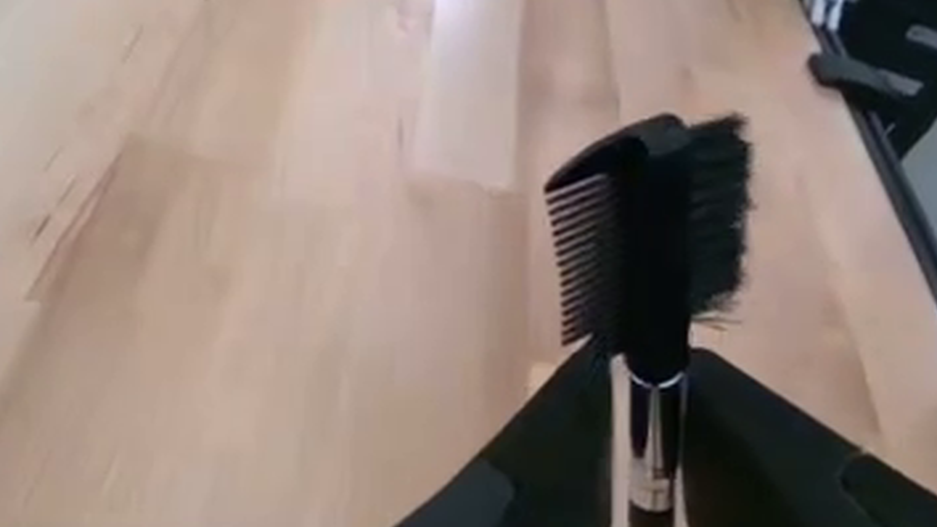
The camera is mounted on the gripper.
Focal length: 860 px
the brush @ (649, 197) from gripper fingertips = 1.1 in
